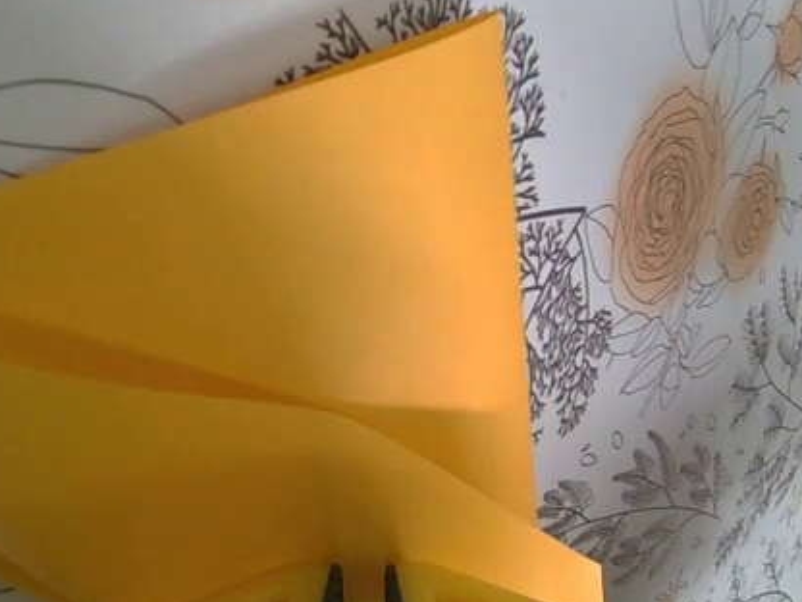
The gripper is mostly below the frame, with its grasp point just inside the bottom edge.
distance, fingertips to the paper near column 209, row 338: 4 cm
